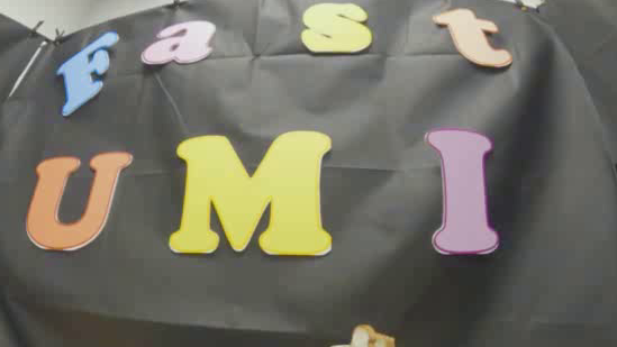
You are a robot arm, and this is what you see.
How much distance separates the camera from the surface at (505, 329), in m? That's 0.610 meters.
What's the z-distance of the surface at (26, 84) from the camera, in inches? I'd estimate 41.6 inches.
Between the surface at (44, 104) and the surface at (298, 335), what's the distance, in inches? Looks like 46.2 inches.
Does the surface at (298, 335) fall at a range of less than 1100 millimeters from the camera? yes
